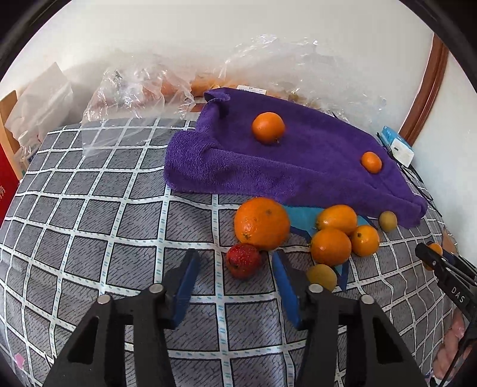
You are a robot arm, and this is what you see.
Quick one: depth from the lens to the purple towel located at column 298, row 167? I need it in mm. Close to 150mm.
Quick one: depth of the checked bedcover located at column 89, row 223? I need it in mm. Close to 119mm.
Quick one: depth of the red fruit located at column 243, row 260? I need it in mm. Close to 112mm.
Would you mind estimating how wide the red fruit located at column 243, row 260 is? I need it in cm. It's about 2.4cm across.
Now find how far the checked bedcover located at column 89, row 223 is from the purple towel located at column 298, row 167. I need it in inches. Best guess: 7.4in.
